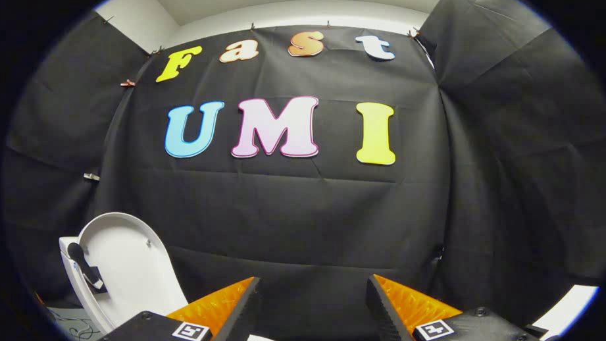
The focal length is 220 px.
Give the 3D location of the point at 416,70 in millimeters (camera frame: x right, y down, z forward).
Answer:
(582, -635, 920)

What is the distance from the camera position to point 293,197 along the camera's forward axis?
816 millimetres

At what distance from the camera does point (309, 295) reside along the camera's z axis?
68.7 centimetres

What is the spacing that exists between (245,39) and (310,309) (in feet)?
5.837

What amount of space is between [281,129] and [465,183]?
797 mm

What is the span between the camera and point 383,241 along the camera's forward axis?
2.373 ft

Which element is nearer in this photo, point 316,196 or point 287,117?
point 316,196

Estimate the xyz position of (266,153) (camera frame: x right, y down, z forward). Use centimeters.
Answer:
(-15.3, -8.5, 88.6)

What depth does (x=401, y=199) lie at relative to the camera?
0.763 meters

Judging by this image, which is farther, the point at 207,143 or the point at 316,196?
the point at 207,143

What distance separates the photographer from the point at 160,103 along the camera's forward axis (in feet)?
3.464

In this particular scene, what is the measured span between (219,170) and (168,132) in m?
0.449

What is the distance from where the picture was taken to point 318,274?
71.1 cm

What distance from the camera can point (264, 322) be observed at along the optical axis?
25.91 inches

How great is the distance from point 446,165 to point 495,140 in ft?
0.848

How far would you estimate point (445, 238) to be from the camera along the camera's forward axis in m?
0.685

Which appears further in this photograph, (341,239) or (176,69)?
(176,69)

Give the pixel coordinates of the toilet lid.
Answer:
[124, 262]
